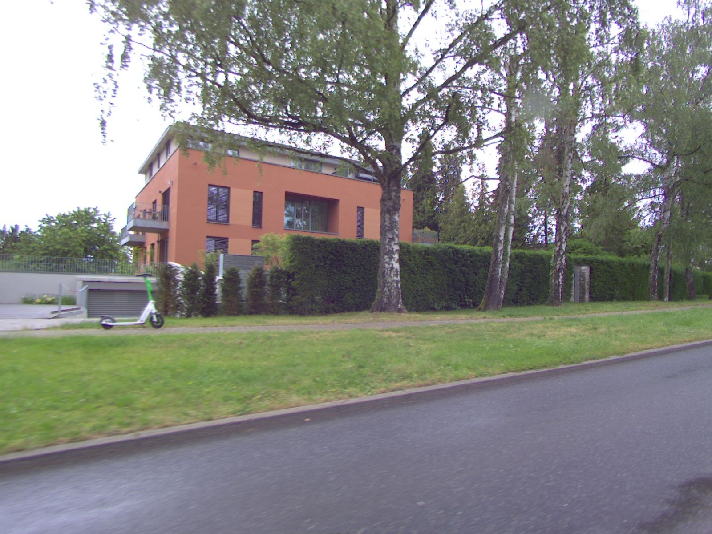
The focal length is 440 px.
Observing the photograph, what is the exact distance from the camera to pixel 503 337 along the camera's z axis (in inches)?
339

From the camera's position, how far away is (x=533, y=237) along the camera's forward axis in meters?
35.9

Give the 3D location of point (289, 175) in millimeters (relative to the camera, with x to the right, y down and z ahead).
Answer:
(-4419, -5818, 28954)

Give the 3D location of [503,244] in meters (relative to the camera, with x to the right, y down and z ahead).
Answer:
(5.76, -0.84, 17.49)

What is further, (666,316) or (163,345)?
(666,316)

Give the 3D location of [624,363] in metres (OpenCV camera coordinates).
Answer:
(4.42, 1.53, 7.40)

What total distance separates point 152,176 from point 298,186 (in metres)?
11.0

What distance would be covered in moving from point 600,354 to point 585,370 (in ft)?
3.62

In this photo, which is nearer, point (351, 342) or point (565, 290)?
point (351, 342)

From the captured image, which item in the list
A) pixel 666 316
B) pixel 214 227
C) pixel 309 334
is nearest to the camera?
pixel 309 334

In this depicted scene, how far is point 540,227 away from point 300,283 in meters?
25.9

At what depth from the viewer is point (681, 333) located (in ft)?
33.7

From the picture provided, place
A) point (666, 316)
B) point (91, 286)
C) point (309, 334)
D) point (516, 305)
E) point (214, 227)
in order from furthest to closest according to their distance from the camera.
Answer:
point (214, 227), point (91, 286), point (516, 305), point (666, 316), point (309, 334)

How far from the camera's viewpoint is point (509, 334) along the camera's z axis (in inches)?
344

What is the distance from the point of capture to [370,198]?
3277 cm

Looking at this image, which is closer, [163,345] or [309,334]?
[163,345]

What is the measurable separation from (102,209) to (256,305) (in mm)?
42604

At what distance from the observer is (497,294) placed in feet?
56.2

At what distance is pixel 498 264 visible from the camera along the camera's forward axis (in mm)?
17386

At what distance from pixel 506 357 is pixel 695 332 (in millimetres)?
6827

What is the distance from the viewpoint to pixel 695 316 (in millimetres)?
13976

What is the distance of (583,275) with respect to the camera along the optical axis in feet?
85.1

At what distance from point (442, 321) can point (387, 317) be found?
1845mm
